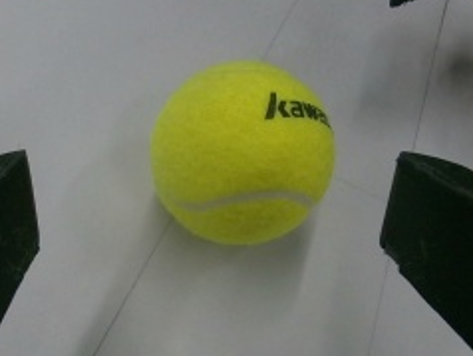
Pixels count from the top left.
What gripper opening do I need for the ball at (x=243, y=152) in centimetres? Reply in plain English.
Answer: I'd put it at 6.1 centimetres.
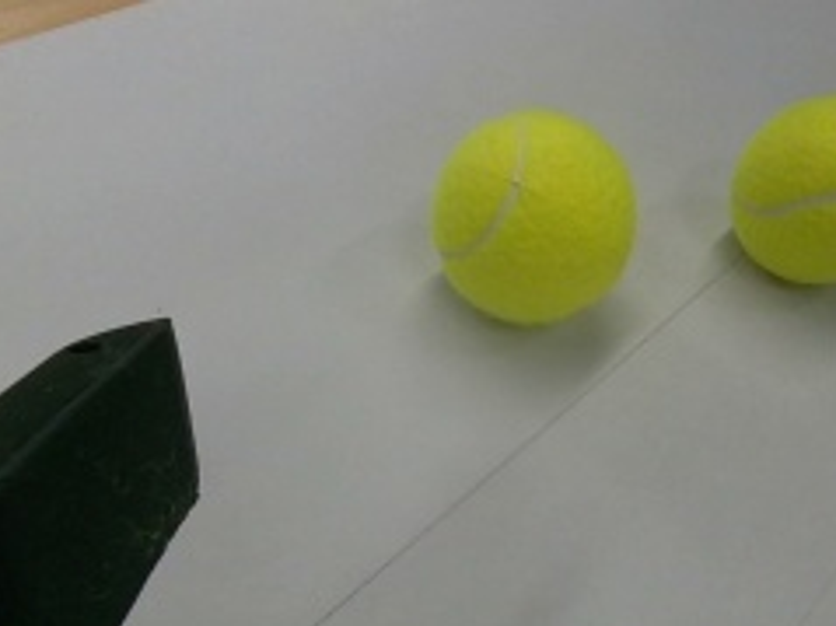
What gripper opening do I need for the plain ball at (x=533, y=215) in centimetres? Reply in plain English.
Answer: I'd put it at 6.2 centimetres.
